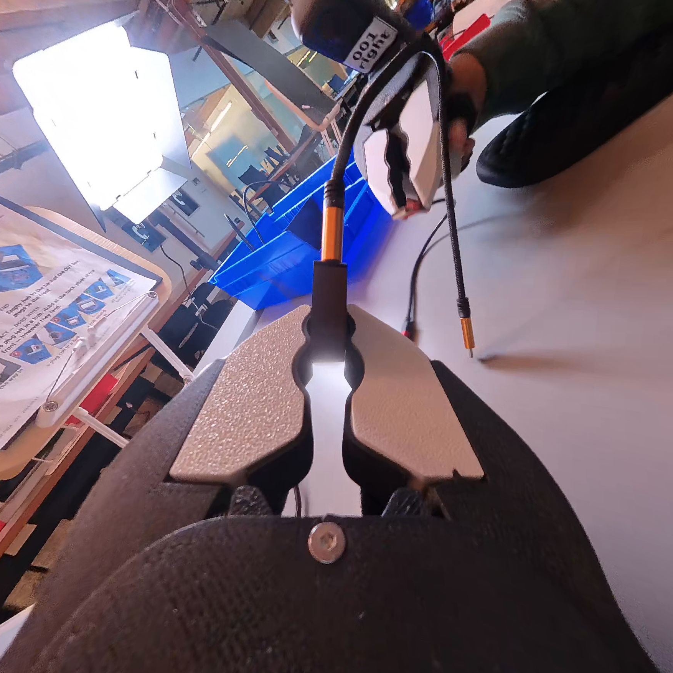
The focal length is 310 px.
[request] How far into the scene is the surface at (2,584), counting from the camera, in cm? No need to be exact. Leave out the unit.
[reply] 111
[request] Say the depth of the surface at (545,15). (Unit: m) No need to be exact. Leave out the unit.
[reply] 0.26
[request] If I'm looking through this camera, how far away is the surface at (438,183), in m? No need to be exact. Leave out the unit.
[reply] 0.22
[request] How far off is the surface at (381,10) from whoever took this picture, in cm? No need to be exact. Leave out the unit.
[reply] 23
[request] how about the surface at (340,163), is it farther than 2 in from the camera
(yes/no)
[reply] yes
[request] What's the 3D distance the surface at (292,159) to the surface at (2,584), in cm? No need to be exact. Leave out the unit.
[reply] 345
